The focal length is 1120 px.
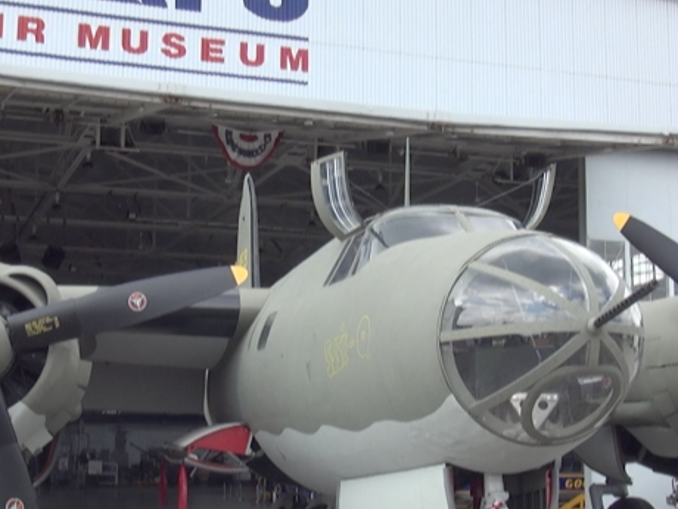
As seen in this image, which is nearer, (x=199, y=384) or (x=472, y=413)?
(x=472, y=413)

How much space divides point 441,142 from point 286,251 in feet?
44.5

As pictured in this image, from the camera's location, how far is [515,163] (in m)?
21.8

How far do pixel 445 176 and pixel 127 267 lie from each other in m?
12.6

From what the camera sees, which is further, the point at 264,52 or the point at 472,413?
the point at 264,52

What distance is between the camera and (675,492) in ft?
77.8

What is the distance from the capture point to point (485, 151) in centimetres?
2134

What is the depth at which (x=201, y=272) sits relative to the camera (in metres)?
9.39

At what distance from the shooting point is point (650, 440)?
10871 mm

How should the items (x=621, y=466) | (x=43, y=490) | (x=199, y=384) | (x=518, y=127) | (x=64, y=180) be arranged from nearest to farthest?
1. (x=621, y=466)
2. (x=199, y=384)
3. (x=518, y=127)
4. (x=64, y=180)
5. (x=43, y=490)

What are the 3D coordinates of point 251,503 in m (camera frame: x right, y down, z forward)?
(-2.48, 7.05, 31.83)

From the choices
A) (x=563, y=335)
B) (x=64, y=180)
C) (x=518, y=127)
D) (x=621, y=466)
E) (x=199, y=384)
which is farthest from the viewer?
(x=64, y=180)

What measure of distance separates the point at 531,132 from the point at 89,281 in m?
20.1

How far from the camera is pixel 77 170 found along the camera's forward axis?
24.6m

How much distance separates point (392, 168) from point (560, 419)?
17.2m

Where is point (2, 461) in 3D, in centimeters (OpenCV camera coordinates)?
(-267, 164, 900)

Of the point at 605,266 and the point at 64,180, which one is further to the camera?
the point at 64,180

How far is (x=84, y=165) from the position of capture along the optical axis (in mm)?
24447

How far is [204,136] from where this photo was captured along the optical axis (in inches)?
934

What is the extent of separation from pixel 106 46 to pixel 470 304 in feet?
49.0

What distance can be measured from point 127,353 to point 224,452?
1.55 metres

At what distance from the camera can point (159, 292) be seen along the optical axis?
9.25 m

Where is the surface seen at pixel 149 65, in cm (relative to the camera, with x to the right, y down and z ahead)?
(-345, -345, 2064)
